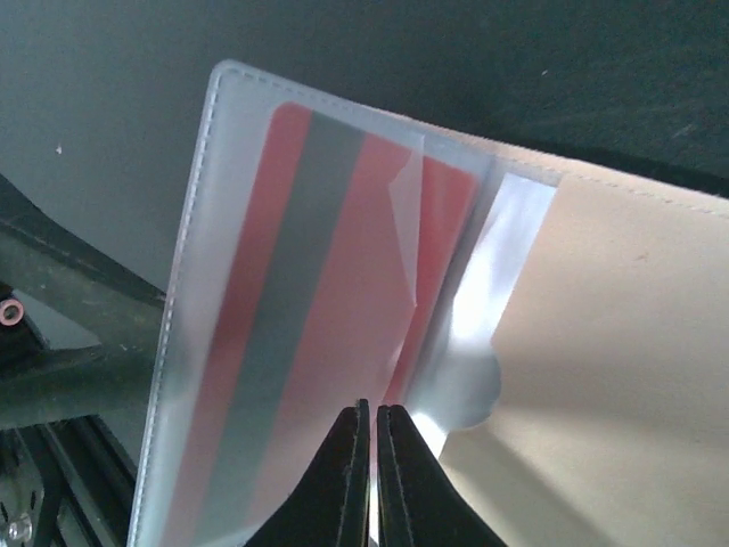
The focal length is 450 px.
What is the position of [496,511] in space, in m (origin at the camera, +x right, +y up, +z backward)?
(0.029, -0.050, -0.093)

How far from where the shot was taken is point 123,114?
8.52 inches

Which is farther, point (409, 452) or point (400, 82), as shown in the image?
point (400, 82)

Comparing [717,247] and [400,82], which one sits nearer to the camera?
[717,247]

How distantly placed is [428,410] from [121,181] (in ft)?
0.625

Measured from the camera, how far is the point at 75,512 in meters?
0.233

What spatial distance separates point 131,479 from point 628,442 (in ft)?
0.692

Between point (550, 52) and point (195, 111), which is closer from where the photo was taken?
point (550, 52)

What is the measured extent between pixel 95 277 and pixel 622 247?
0.091 metres

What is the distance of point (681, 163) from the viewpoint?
0.268ft

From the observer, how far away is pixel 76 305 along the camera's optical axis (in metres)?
0.072

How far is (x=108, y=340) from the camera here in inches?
2.86

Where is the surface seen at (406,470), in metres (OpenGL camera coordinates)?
(0.007, -0.029, -0.067)

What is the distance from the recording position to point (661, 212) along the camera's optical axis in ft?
0.260

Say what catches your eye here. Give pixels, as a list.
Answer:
- striped card (330, 262)
- frosted sleeve (211, 285)

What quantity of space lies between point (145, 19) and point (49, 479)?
0.797ft

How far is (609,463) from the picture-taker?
82 mm

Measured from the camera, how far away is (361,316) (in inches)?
3.78
